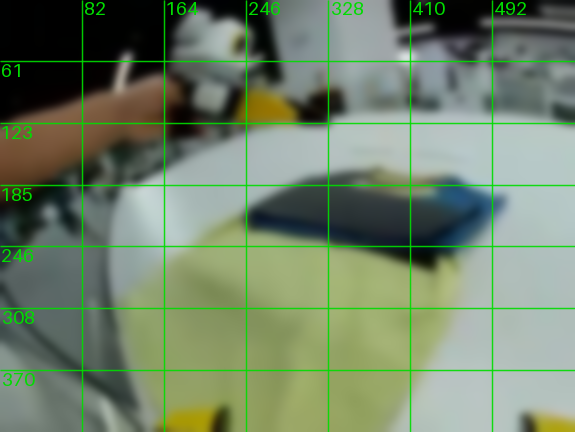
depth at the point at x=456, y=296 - 17.9 cm
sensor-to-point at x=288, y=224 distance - 36.9 cm
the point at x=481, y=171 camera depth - 37.8 cm
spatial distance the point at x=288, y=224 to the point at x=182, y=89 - 20.3 cm
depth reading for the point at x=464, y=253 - 22.1 cm
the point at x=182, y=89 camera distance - 25.3 cm
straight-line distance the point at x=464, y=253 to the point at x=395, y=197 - 14.4 cm
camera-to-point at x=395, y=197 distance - 35.3 cm
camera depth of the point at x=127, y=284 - 39.4 cm
